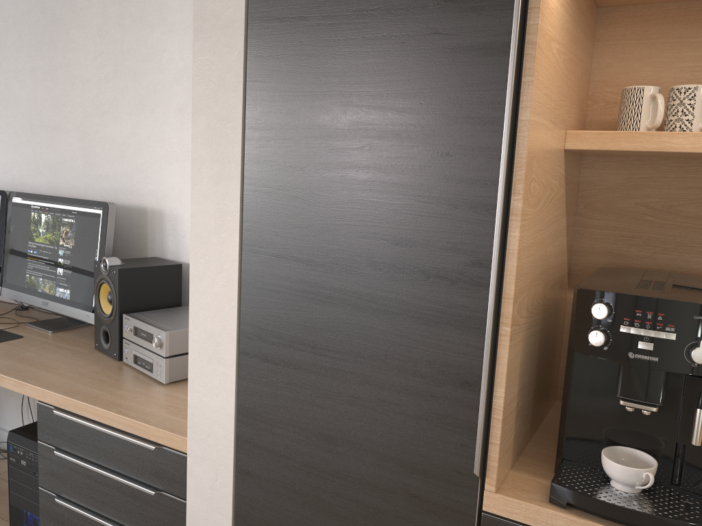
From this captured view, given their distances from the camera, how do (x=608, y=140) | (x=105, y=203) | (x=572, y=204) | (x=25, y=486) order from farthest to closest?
(x=105, y=203), (x=25, y=486), (x=572, y=204), (x=608, y=140)

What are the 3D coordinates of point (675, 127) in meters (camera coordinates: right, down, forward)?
(0.70, -0.29, 1.31)

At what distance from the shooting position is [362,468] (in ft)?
4.24

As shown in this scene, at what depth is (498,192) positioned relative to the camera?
1.09 meters

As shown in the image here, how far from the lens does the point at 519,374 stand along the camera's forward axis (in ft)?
4.00

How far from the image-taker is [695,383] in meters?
1.09

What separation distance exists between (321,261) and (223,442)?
54cm

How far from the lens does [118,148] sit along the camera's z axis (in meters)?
2.41

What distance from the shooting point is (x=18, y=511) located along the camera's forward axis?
2.01m

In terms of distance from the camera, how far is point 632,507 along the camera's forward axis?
1.06m

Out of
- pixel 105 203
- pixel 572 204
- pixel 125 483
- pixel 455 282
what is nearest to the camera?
pixel 455 282

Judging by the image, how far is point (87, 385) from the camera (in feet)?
6.13

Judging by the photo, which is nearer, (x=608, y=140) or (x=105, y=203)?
(x=608, y=140)

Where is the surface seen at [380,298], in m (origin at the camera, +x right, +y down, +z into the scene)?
(0.06, 0.07, 1.23)

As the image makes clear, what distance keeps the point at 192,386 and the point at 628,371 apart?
99 cm

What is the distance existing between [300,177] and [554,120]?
53 centimetres

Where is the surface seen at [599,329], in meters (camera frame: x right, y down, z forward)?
(0.47, 0.12, 1.14)

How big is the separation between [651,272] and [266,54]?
997 millimetres

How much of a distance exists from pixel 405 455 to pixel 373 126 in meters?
0.67

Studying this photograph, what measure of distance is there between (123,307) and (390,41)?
139cm

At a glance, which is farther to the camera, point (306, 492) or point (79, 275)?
point (79, 275)

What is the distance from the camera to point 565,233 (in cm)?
148

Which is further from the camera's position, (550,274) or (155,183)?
(155,183)
